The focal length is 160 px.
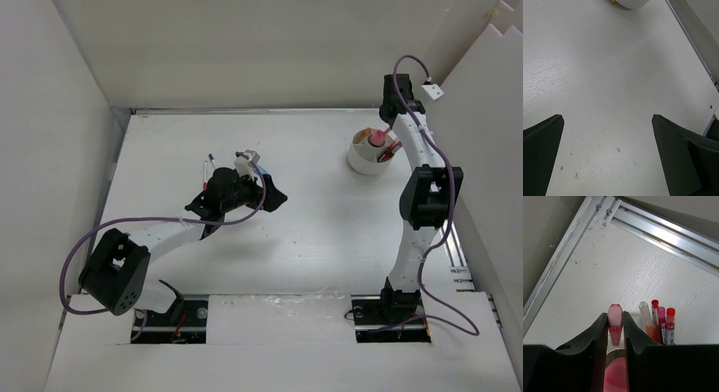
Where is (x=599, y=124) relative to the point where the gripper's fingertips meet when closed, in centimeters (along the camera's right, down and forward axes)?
(-2.8, 3.0, 14.6)

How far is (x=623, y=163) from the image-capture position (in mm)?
302

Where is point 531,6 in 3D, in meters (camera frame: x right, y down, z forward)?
(-0.161, -0.165, 0.280)

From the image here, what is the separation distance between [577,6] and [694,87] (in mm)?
409

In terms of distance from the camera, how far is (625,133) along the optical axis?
1.059ft

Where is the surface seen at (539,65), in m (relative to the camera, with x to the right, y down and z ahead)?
(-0.136, -0.054, 0.261)

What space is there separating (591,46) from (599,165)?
23.3 cm

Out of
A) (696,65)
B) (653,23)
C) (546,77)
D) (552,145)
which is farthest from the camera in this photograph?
(696,65)

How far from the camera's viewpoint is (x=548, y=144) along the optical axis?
113mm

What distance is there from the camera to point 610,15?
389 millimetres

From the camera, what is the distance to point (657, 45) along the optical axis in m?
0.46

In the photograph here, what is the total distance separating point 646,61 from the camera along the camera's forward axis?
41.7 centimetres

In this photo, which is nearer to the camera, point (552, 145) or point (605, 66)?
point (552, 145)

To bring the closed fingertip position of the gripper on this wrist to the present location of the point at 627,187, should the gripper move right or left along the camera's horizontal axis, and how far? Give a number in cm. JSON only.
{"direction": "right", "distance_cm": 2.5}

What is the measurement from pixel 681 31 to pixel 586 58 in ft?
1.34

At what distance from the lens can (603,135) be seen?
11.60 inches

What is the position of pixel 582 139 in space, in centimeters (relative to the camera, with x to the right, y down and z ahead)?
(-6.6, 7.2, 27.0)

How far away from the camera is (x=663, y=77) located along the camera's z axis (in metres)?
0.44

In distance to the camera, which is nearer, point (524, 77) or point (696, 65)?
point (524, 77)

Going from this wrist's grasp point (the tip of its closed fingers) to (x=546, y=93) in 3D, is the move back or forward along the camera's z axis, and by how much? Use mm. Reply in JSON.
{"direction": "forward", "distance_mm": 106}

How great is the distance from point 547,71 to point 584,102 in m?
0.08

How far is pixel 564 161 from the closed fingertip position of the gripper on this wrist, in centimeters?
14.6

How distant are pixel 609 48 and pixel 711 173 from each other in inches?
13.13

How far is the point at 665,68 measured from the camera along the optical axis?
1.501 ft

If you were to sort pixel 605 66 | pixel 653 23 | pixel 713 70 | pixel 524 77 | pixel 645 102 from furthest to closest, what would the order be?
pixel 713 70 > pixel 653 23 > pixel 645 102 > pixel 605 66 > pixel 524 77

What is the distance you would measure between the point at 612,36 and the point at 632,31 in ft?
0.24

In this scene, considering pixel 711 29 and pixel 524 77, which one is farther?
pixel 711 29
